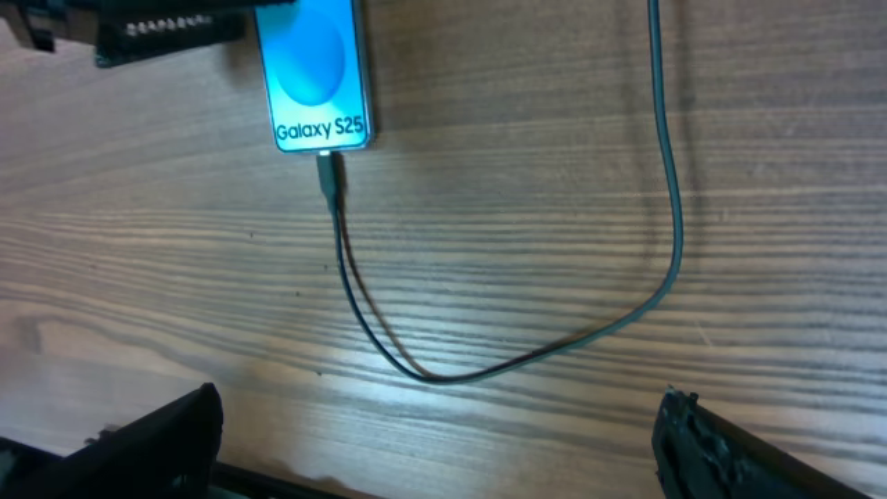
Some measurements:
Quick check: fingertips to the phone at pixel x=309, y=28, along the approach axis, how far? -> about 8.0 inches
tell me up or down in the wrist image to point at the phone at pixel x=309, y=28 -> up
Can you confirm the phone at pixel x=309, y=28 lies to the right of the end effector? -> no
